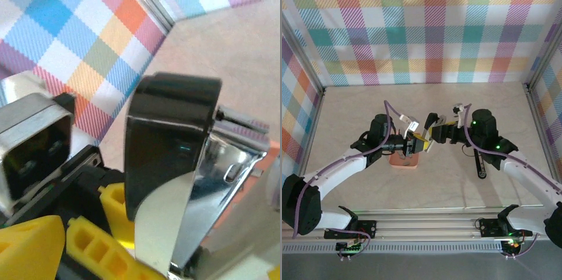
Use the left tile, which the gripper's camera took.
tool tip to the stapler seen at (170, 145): 42 millimetres
